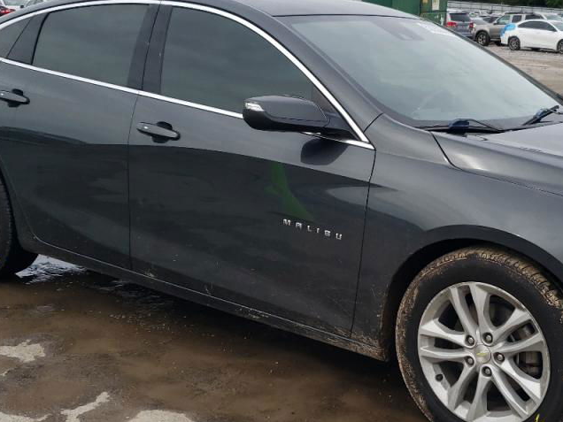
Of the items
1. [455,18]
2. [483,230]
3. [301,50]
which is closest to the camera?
[483,230]

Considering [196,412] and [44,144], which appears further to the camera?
[44,144]

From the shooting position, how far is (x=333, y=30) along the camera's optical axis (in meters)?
4.48

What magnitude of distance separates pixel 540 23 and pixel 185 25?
128 ft

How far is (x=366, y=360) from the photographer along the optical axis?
4.62m

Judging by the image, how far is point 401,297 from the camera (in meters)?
3.87

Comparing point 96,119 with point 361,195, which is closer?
point 361,195

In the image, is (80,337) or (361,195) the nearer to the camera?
(361,195)

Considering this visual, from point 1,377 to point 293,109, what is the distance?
1.75 meters

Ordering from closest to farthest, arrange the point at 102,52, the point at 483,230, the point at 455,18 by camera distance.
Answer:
the point at 483,230, the point at 102,52, the point at 455,18

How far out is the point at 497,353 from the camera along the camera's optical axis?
11.5ft

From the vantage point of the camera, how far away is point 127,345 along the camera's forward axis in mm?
4772

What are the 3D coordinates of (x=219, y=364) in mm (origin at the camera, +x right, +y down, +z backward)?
(-277, 697, -4548)

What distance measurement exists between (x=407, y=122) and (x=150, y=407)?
1.55 m

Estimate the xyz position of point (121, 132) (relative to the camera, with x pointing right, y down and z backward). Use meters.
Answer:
(-0.74, -0.37, -4.71)

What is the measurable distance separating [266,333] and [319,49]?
1.50 meters

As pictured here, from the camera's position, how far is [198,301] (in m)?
4.56

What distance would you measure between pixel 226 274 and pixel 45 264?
7.24ft

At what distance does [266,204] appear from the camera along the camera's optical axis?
415 centimetres

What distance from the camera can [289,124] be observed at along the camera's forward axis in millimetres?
3902

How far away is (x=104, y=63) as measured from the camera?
196 inches

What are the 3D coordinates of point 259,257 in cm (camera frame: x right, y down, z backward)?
(-9, 20, -422)

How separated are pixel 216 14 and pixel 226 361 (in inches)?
62.8
